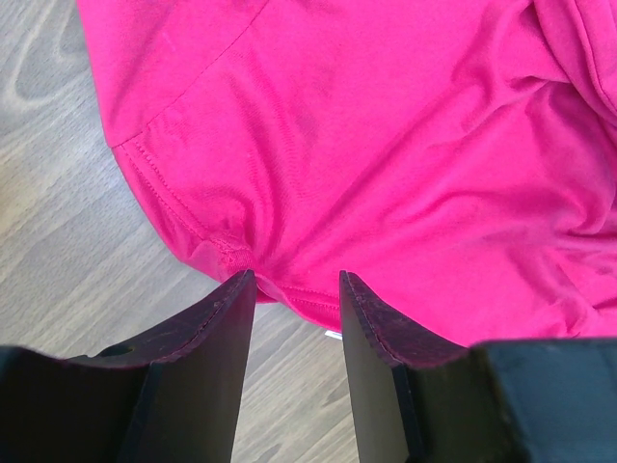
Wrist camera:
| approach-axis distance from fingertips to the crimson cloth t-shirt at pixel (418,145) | 4.2 in. |
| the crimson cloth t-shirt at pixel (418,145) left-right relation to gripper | Right. |
